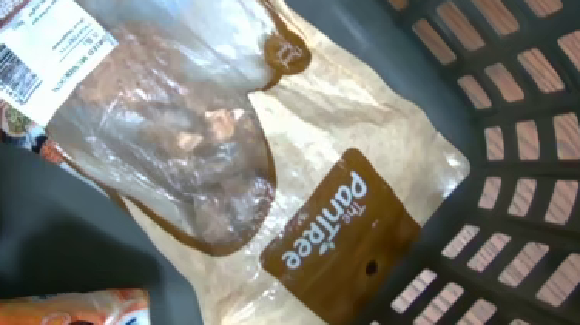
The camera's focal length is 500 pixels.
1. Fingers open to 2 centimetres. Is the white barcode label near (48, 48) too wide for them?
yep
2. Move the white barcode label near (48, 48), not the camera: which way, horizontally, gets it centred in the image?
right
